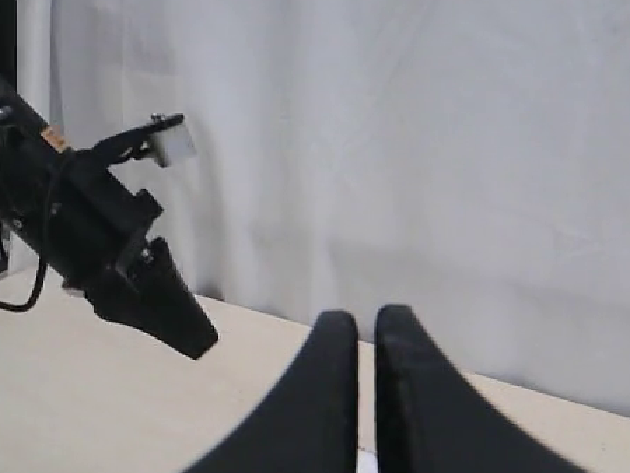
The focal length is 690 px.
- The spot at pixel (186, 326) is how far from the camera?
A) 46 centimetres
B) 83 centimetres
C) 25 centimetres
D) 151 centimetres
- A
- What's the distance from my viewpoint to the spot at pixel (549, 39)?
A) 30 centimetres
B) 64 centimetres
- B
- I need to know which of the spot at pixel (604, 108) and the spot at pixel (112, 249) is farther from the camera.
A) the spot at pixel (112, 249)
B) the spot at pixel (604, 108)
- B
- does the spot at pixel (371, 115) sit further than 60 centimetres away from the lens
A) No
B) Yes
- B
- Q: distance between the spot at pixel (112, 249) and the spot at pixel (588, 128)?
A) 23 centimetres
B) 45 centimetres
- B
- The spot at pixel (549, 39) is how far from the spot at pixel (203, 114)?
A) 19 centimetres
B) 40 centimetres
C) 9 centimetres
- B
- Measure the straight-line distance from the spot at pixel (604, 108) to the spot at pixel (371, 115).
A) 39 centimetres
B) 24 centimetres
C) 9 centimetres
D) 14 centimetres
- B
